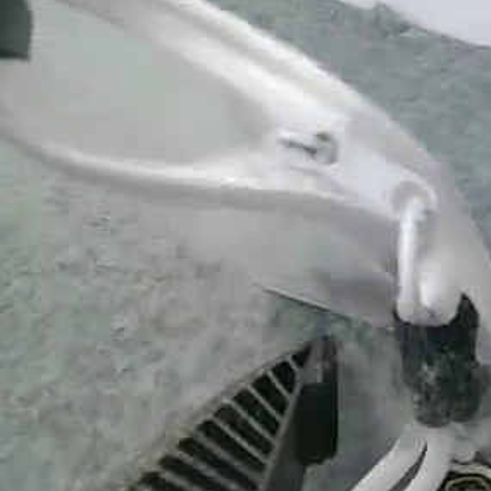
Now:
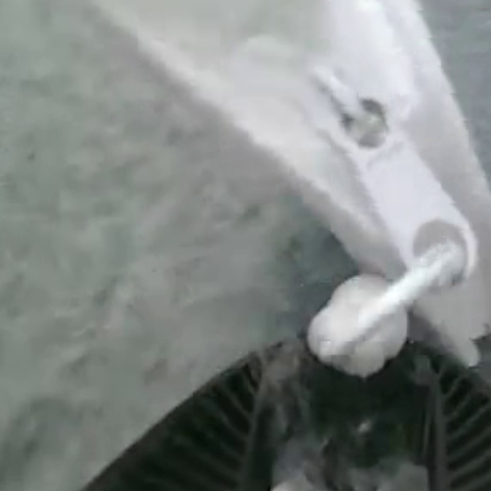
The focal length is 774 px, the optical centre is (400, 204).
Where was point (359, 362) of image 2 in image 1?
moved
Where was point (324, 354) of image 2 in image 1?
moved
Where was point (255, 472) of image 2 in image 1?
on the gripper
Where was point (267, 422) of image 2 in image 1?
on the gripper
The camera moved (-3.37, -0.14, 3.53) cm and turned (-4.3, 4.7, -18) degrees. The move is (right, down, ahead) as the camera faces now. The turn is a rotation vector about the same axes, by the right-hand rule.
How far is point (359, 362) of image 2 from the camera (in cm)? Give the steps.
Same point in image 1: it moved, so can't triangulate
Depth by eye ≈ 11.8 cm
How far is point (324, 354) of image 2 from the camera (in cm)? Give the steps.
Same point in image 1: it moved, so can't triangulate
Depth by eye ≈ 11.9 cm
